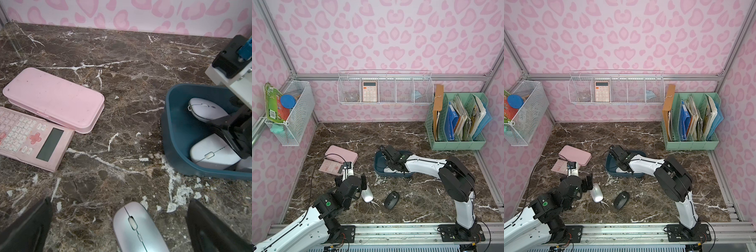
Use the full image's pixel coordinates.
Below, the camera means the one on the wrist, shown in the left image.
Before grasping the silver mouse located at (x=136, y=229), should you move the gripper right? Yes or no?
Yes.
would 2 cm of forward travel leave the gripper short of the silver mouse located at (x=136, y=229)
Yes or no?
Yes.
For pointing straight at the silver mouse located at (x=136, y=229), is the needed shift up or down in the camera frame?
Down.
